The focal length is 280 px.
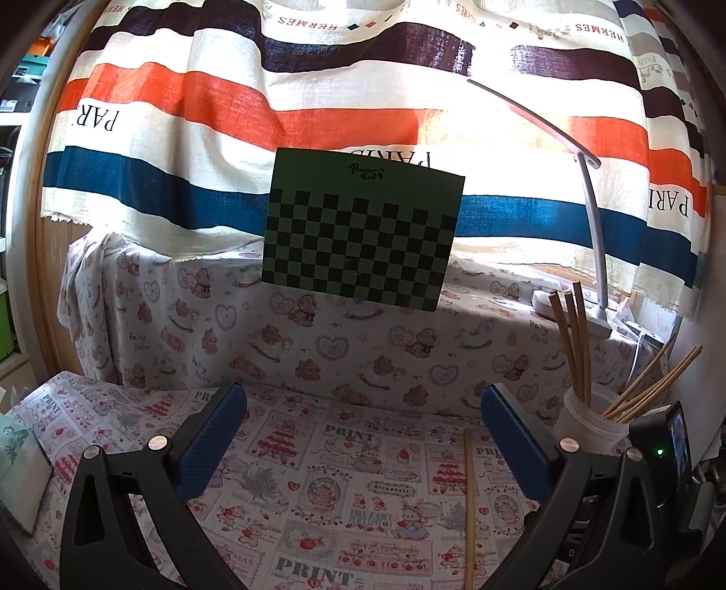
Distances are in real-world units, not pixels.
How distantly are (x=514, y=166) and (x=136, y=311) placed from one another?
592 millimetres

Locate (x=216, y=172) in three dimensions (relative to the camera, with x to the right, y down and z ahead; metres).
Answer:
(-0.168, -0.152, 0.266)

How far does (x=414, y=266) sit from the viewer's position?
0.250 metres

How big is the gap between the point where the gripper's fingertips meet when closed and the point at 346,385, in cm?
20.1

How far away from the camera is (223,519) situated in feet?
0.480

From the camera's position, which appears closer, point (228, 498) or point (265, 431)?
point (228, 498)

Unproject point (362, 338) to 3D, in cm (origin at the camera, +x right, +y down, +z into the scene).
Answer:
(0.1, 3.8, 29.9)

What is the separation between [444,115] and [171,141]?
389 millimetres

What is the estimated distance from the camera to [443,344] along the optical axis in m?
0.298

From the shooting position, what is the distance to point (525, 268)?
0.386 metres

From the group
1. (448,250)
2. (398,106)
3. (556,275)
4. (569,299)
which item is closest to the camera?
(569,299)

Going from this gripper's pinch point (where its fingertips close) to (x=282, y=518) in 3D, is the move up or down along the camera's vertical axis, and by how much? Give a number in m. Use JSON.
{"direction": "down", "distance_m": 0.134}

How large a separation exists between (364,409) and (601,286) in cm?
36.8

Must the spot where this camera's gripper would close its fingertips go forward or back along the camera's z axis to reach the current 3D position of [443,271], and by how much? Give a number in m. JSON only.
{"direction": "forward", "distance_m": 0.120}

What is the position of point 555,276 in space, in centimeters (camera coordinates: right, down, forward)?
(32.9, -4.6, 38.9)

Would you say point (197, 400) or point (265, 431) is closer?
point (265, 431)

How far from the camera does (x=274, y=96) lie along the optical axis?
26.1cm

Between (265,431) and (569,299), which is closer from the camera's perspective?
(569,299)

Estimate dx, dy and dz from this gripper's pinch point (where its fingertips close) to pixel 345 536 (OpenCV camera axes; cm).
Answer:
(-1.2, 14.5, 2.8)

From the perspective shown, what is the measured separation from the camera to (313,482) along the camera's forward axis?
8.20 inches

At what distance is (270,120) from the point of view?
0.262 metres

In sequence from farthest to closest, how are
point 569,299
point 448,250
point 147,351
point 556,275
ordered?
point 556,275
point 147,351
point 448,250
point 569,299

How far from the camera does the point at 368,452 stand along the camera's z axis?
25.6 cm

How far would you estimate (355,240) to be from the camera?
245 millimetres

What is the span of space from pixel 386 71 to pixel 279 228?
227mm

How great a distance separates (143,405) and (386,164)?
0.393 metres

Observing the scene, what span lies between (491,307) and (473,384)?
0.096 metres
